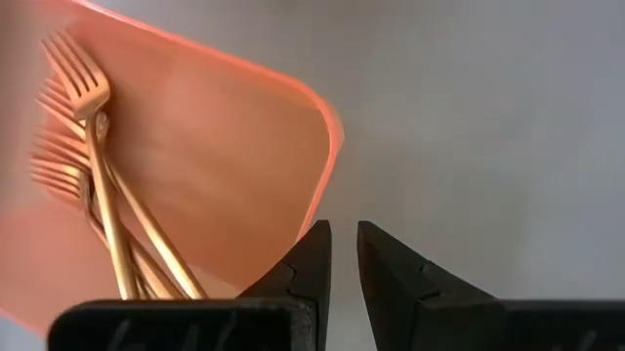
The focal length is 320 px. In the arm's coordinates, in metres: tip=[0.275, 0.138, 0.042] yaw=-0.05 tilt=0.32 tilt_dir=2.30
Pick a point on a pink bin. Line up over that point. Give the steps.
Pink bin: pixel (227, 136)
Going straight down, the gripper lands at: (358, 205)
Gap right in the image ≈ -0.062 m
Gap up in the image ≈ 0.034 m
Image right, in the arm's axes = (cos(yaw), sin(yaw)) = (cos(-0.05), sin(-0.05)) = (0.999, -0.050)
Image up, in the arm's axes = (-sin(yaw), cos(yaw)) = (0.050, 0.999)
Move = gap right × image right + gap up × image up = -0.062 × (0.999, -0.050) + 0.034 × (0.050, 0.999) = (-0.060, 0.037) m
Goal = tip + move = (0.275, 0.138) + (-0.060, 0.037) = (0.215, 0.175) m
Length of the move = √((-0.060)² + 0.037²) = 0.070 m
Lined up to begin with (within 0.02 m)? 0.070 ≥ 0.02, so no
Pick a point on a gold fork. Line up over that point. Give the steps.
Gold fork: pixel (53, 97)
Going straight down, the gripper lands at: (358, 205)
Gap right in the image ≈ -0.165 m
Gap up in the image ≈ 0.057 m
Image right, in the arm's axes = (cos(yaw), sin(yaw)) = (cos(-0.05), sin(-0.05)) = (0.999, -0.050)
Image up, in the arm's axes = (-sin(yaw), cos(yaw)) = (0.050, 0.999)
Move = gap right × image right + gap up × image up = -0.165 × (0.999, -0.050) + 0.057 × (0.050, 0.999) = (-0.162, 0.065) m
Goal = tip + move = (0.275, 0.138) + (-0.162, 0.065) = (0.113, 0.203) m
Length of the move = √((-0.162)² + 0.065²) = 0.175 m
Lined up to begin with (within 0.02 m)? 0.175 ≥ 0.02, so no
